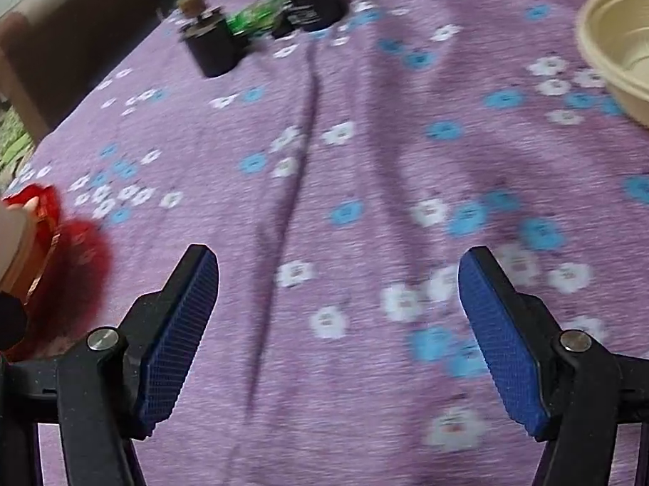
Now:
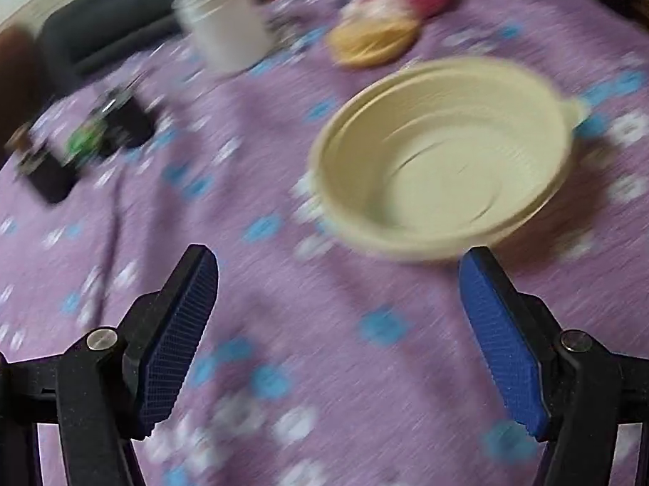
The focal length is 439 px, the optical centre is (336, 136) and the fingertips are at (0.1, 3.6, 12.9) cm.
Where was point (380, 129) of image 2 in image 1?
[620, 26]
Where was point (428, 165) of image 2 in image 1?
out of view
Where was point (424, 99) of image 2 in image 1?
out of view
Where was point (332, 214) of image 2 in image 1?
[614, 75]
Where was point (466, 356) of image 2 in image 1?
out of view
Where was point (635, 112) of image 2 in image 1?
out of view
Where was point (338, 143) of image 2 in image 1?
[596, 23]
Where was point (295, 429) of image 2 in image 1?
[572, 281]
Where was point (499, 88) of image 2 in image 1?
out of view
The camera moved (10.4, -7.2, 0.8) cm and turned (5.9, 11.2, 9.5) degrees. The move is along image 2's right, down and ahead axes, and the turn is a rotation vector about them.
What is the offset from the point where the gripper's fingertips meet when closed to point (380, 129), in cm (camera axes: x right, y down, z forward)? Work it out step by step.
Same point in image 1: (620, 26)
Lens distortion: too large to triangulate
Depth by eye: about 28.7 cm
Right of the camera = (x - centre x) * depth / focal length = (380 - 336) * 28.7 / 439 = 2.9 cm
Down from the camera = (y - centre y) * depth / focal length = (129 - 136) * 28.7 / 439 = -0.5 cm
From the fingertips = (right, down, depth) - fingertips = (2.9, -0.5, 28.7) - (0.1, 3.6, 12.9) = (2.8, -4.1, 15.8) cm
If I closed now, would that point be between the fingertips? no
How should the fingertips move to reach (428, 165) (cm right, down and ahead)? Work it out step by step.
Same point in image 1: out of view, so can't triangulate
Depth by eye: about 28.1 cm
Right of the camera = (x - centre x) * depth / focal length = (428 - 336) * 28.1 / 439 = 5.9 cm
Down from the camera = (y - centre y) * depth / focal length = (165 - 136) * 28.1 / 439 = 1.9 cm
From the fingertips = (right, down, depth) - fingertips = (5.9, 1.9, 28.1) - (0.1, 3.6, 12.9) = (5.8, -1.7, 15.2) cm
If I closed now, would that point be between the fingertips? no
